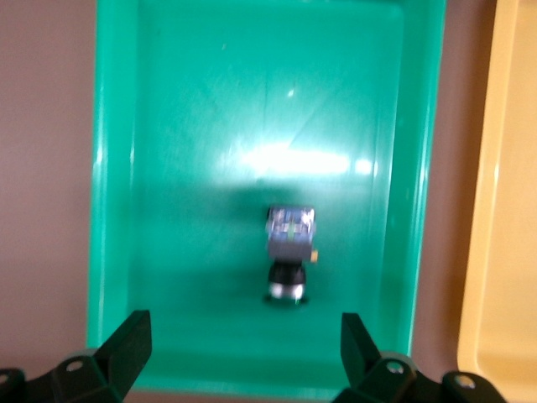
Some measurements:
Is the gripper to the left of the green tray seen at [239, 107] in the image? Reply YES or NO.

NO

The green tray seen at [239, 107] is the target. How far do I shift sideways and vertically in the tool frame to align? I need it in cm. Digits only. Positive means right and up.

(-1.3, 12.4)

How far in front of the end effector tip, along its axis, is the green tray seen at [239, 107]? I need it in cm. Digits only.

11.1

